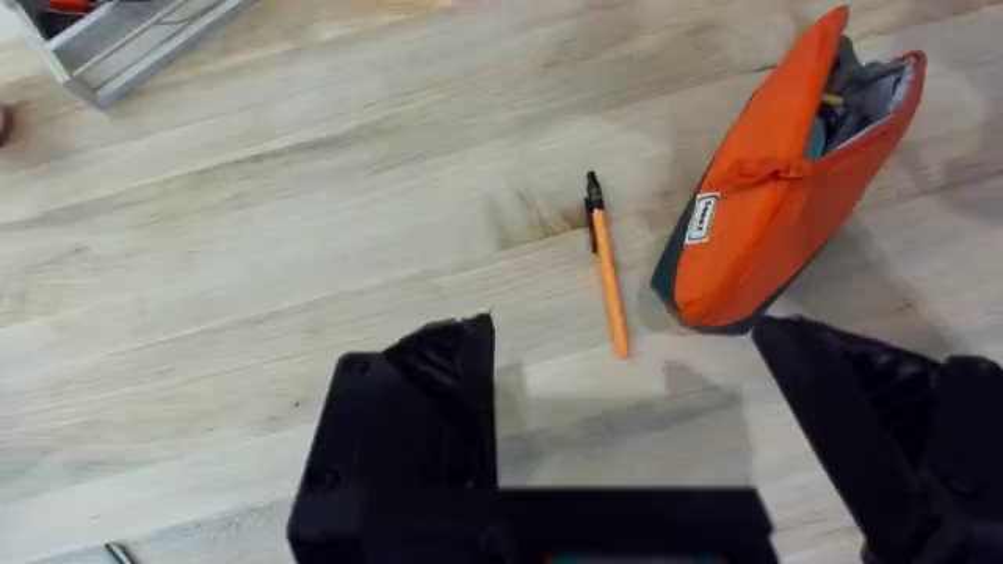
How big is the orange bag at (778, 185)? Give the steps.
Physical size ≈ 23.0 cm
Edge pixels: (684, 324), (860, 68)
Apparent size = sqrt((860 - 684)^2 + (324 - 68)^2) = 311 px
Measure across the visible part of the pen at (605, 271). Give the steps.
Physical size ≈ 14.4 cm
Edge pixels: (588, 173), (621, 358)
Apparent size = sqrt((621 - 588)^2 + (358 - 173)^2) = 188 px
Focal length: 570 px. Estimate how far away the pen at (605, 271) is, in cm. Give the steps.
Depth = focal length * physical size / apparent size = 570 * 14.4 / 188 = 43.7 cm
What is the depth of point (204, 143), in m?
0.484
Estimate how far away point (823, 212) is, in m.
0.364
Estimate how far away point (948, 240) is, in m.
0.415
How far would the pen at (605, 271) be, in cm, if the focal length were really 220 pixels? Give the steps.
Depth = focal length * physical size / apparent size = 220 * 14.4 / 188 = 16.9 cm
